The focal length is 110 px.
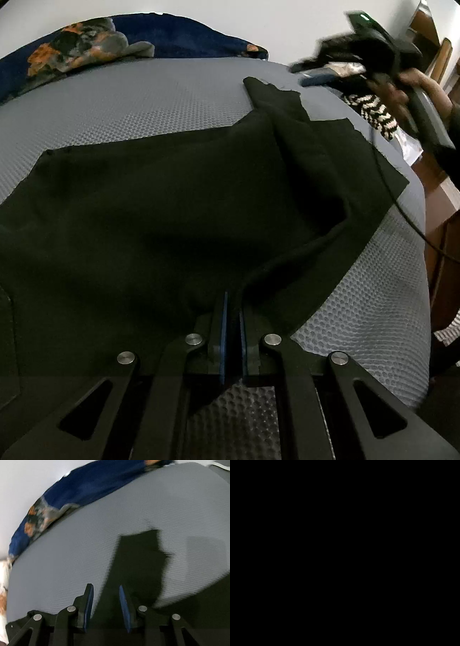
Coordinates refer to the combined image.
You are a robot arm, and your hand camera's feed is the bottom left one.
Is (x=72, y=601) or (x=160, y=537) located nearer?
(x=160, y=537)

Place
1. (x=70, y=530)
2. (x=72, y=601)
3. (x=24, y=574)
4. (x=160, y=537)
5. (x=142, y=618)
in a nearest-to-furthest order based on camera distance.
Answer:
(x=142, y=618)
(x=160, y=537)
(x=72, y=601)
(x=70, y=530)
(x=24, y=574)

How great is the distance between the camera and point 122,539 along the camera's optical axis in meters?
0.24

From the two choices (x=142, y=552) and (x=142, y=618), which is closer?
(x=142, y=618)

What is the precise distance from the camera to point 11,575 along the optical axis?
0.52 meters

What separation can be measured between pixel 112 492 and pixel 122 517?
11.9 centimetres

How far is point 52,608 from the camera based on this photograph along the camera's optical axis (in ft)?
0.83

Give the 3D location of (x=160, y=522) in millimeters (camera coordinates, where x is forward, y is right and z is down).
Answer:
(216, 95, -62)

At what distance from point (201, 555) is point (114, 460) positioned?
35.4cm

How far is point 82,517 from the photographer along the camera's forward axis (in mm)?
337

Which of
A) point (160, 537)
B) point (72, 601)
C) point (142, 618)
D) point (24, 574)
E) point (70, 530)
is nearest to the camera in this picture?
point (142, 618)

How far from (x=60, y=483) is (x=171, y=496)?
1.102 feet

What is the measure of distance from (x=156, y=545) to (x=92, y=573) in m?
0.14

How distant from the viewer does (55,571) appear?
0.30 m

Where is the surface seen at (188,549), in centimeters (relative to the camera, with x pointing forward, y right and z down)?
(17.3, 13.0, -0.7)

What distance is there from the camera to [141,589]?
18.4 cm

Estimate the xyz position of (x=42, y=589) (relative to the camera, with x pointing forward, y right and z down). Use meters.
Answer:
(0.301, -0.233, 0.118)

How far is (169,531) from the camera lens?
202 mm

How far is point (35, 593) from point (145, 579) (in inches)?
14.56

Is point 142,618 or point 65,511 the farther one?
point 65,511

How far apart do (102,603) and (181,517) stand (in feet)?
0.78

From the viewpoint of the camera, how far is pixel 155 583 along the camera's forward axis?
178 mm

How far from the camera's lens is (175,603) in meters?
0.15
